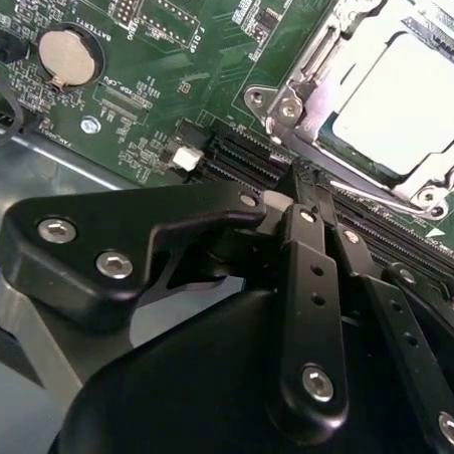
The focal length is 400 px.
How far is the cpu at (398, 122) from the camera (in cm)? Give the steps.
Real size ≈ 4.4 cm
Endpoints: (371, 159), (446, 58)
Apparent size = √((446 − 371)² + (159 − 58)²) = 126 px
Depth = focal length × real size ÷ apparent size = 400 × 4.4 ÷ 126 = 14.0 cm
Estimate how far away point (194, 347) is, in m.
0.067
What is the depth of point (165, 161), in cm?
17.1
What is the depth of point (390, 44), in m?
0.133
